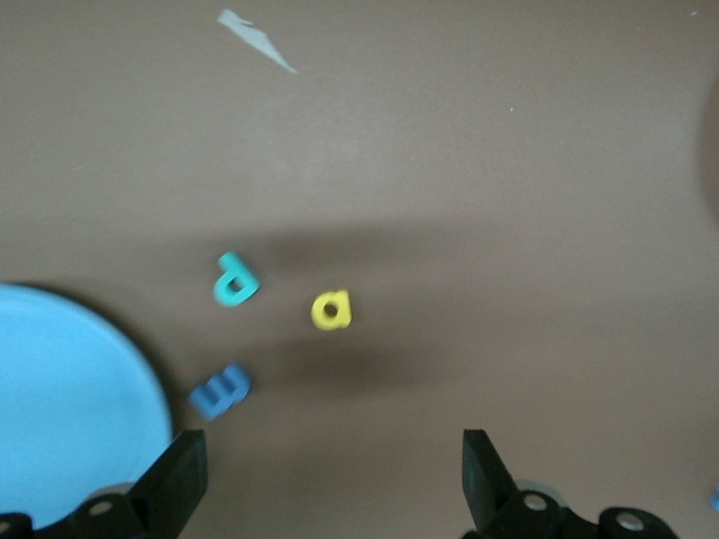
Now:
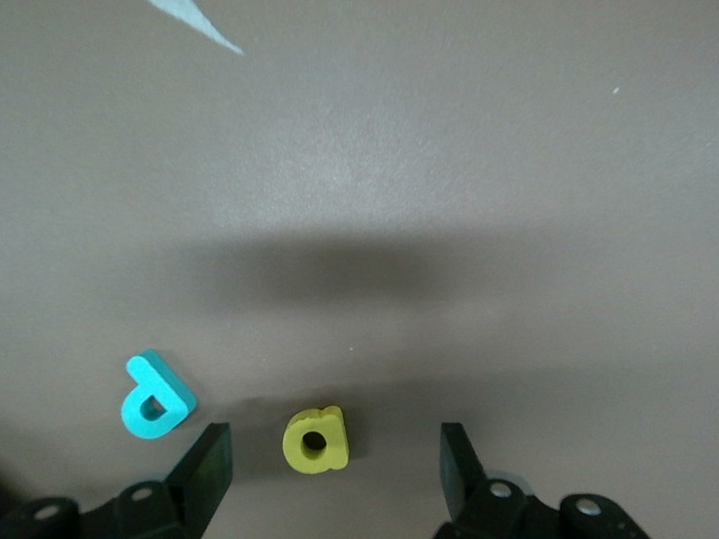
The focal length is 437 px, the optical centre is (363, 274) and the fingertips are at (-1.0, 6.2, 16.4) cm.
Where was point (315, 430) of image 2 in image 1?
[332, 302]
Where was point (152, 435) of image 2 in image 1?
[231, 304]
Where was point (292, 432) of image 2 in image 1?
[318, 303]
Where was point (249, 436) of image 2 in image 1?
[291, 308]
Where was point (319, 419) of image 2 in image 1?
[334, 297]
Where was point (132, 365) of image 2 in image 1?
[220, 260]
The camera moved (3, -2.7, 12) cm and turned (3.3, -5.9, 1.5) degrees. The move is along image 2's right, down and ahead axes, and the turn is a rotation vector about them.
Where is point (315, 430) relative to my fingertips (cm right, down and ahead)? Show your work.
Same point in image 1: (332, 302)
Lens distortion: small
With the camera's turn undone = (332, 302) rotated by (-3.3, 5.9, -1.5) degrees = (378, 328)
Parallax in y = 328 - 430 = -102 px
Pixels from centre = 328 - 274 = 54 px
Depth = (focal length * move down - pixels from centre * move ahead) / parallax = (437 * (-2.7) - 54 * 12) / (-102) = (-1179.9 - 648) / (-102) = -1827.9 / (-102) = 17.9 cm
Right of the camera = (x - centre x) * depth / focal length = (315 - 363) * 17.9 / 437 = -2.0 cm
Down from the camera = (y - centre y) * depth / focal length = (430 - 274) * 17.9 / 437 = 6.4 cm
From the fingertips = (right, down, depth) - fingertips = (-2.0, 6.4, 17.9) - (-1.0, 6.2, 16.4) = (-1.0, 0.2, 1.5) cm
Is that point where the fingertips would close? maybe
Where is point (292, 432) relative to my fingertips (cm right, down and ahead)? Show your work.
Same point in image 1: (318, 303)
Lens distortion: small
With the camera's turn undone = (318, 303) rotated by (-3.3, 5.9, -1.5) degrees = (364, 329)
Parallax in y = 329 - 432 = -103 px
Pixels from centre = 329 - 274 = 55 px
Depth = (focal length * move down - pixels from centre * move ahead) / parallax = (437 * (-2.7) - 55 * 12) / (-103) = (-1179.9 - 660) / (-103) = -1839.9 / (-103) = 17.9 cm
Right of the camera = (x - centre x) * depth / focal length = (292 - 363) * 17.9 / 437 = -2.9 cm
Down from the camera = (y - centre y) * depth / focal length = (432 - 274) * 17.9 / 437 = 6.5 cm
From the fingertips = (right, down, depth) - fingertips = (-2.9, 6.5, 17.9) - (-1.0, 6.2, 16.4) = (-1.9, 0.3, 1.5) cm
Is that point where the fingertips would close? maybe
